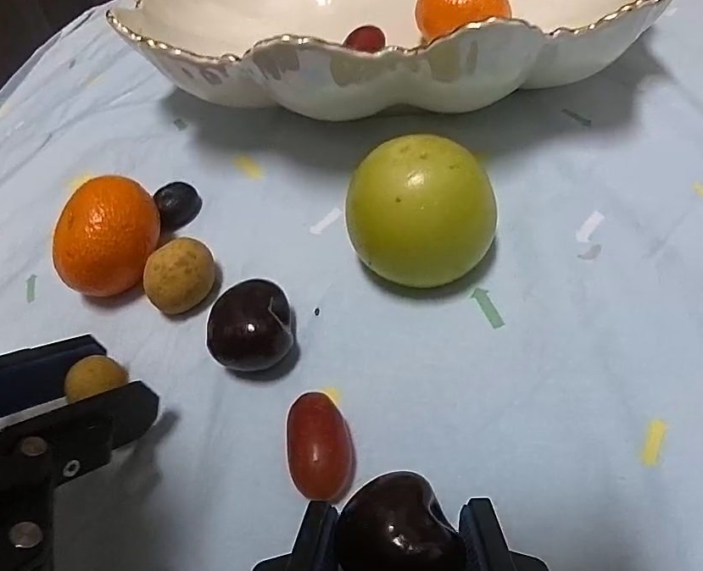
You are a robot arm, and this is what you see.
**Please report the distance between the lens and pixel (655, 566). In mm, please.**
106 millimeters

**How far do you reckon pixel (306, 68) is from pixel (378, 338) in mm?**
92 millimeters

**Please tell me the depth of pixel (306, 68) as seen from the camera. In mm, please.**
162 millimeters

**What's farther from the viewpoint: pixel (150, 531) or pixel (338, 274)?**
pixel (338, 274)

